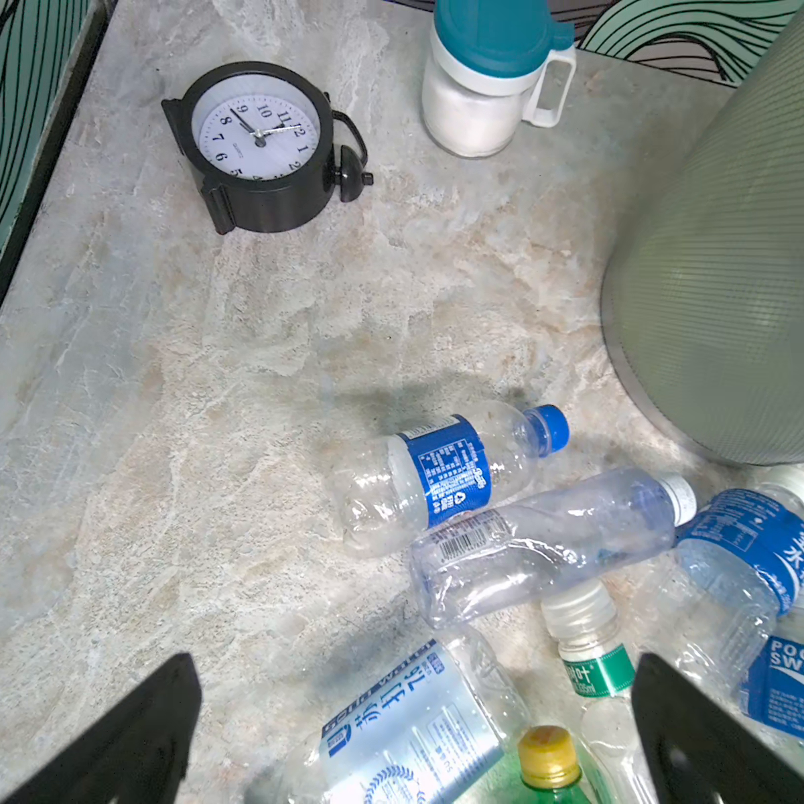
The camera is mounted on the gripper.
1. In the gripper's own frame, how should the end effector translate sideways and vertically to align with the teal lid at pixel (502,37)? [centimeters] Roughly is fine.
right: 6 cm, up: 16 cm
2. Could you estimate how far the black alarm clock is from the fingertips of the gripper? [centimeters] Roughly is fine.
approximately 36 cm
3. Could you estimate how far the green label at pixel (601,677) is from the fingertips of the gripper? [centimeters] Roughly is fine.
approximately 21 cm
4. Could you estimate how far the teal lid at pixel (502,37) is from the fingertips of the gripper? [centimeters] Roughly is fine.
approximately 36 cm
